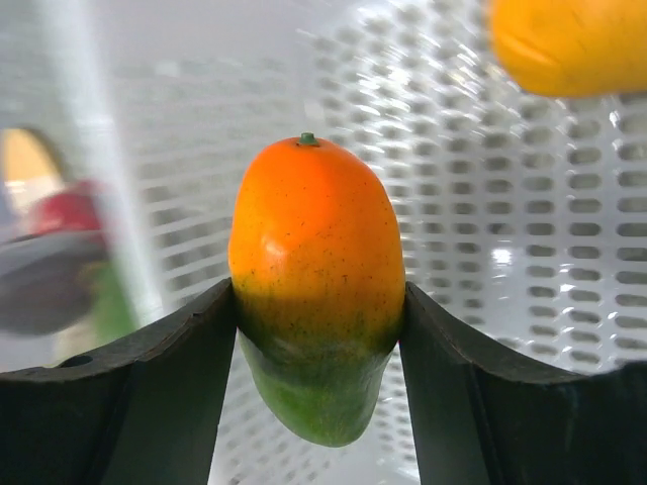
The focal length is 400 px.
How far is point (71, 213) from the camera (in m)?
0.31
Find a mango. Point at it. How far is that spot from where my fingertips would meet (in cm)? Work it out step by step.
Where the fingertips would meet: pixel (317, 289), depth ≈ 14.9 cm
Mango: pixel (315, 254), depth ≈ 10.8 cm
Ahead = object depth - fingertip depth = 10.8 - 14.9 = -4.1 cm
Right of the fingertips ≈ 0.1 cm
Down from the fingertips ≈ -1.5 cm
Total distance = √(ahead² + right² + down²) = √((-4.1)² + 0.1² + (-1.5)²) = 4.4 cm
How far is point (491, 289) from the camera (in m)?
0.19
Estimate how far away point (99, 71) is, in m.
0.15
